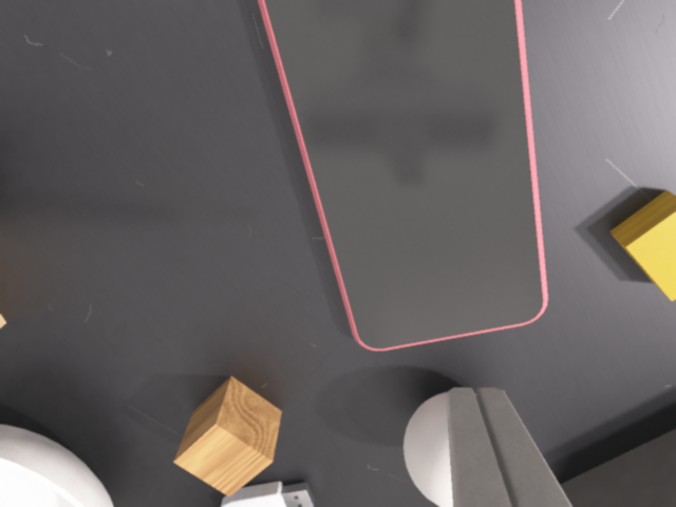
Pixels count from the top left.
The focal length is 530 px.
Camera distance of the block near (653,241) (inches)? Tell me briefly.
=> 6.7 in from the camera.
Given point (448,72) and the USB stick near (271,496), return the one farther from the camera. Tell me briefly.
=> Probably the USB stick near (271,496).
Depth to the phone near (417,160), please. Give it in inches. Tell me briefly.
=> Around 6.5 in.
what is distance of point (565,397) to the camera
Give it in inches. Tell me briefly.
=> 8.5 in.
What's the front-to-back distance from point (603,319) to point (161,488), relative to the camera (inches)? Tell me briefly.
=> Just about 1.9 in.
